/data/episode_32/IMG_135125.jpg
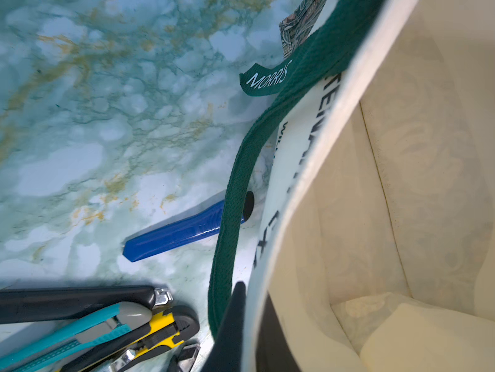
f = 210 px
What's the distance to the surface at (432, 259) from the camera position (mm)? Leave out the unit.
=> 244
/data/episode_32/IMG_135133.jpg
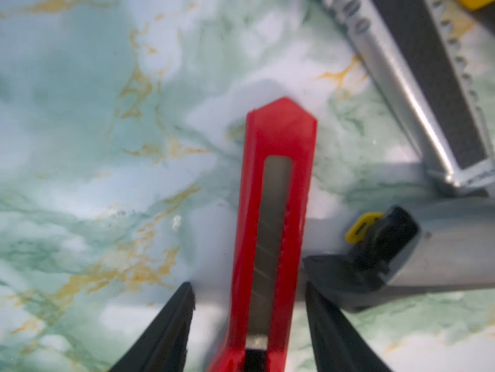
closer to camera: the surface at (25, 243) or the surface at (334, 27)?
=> surface at (334, 27)
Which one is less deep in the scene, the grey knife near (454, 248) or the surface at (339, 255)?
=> grey knife near (454, 248)
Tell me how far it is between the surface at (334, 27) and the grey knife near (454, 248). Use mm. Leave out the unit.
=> 75
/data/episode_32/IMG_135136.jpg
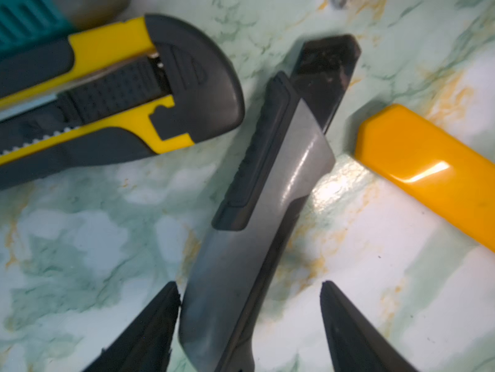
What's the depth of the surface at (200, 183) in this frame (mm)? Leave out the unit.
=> 90
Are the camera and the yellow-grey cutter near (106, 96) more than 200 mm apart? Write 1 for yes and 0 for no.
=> 0
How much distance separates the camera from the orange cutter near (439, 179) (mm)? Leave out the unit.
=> 80
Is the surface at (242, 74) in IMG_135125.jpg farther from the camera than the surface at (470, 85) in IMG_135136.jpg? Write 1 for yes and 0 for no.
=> 1
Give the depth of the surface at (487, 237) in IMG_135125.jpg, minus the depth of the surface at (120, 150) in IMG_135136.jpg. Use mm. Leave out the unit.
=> 154
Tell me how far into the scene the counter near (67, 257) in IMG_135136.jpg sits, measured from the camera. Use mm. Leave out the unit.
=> 101
